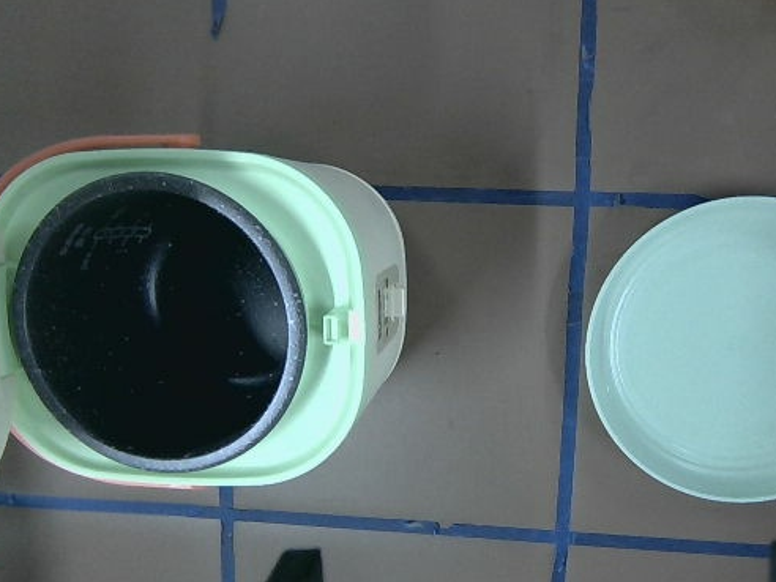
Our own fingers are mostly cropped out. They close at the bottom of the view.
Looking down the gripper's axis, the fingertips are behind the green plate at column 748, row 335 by 32.0 cm.
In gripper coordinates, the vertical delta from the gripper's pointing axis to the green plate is 0.2 cm up.
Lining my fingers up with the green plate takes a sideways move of 15.8 cm to the right.
